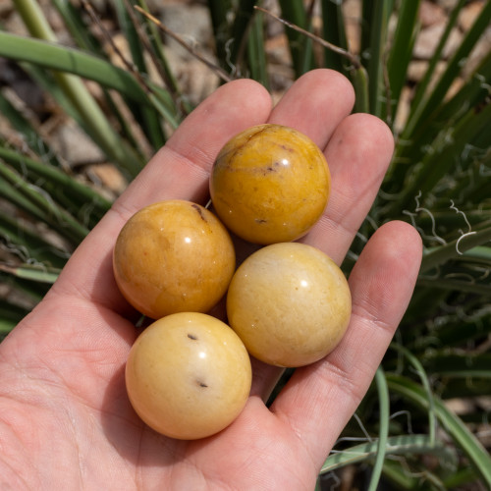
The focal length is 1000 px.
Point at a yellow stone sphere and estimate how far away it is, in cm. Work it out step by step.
Pixel: (188, 375)
Endpoints: (176, 437), (200, 313)
Size in the image = √((200 - 176)² + (437 - 313)²) = 126 px
Real size ≈ 3.1 cm
Distance = focal length · real size / size in the image = 1000 · 3.1 / 126 = 24.6 cm
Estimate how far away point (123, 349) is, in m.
0.270
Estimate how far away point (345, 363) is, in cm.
26.6
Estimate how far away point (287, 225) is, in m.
0.265
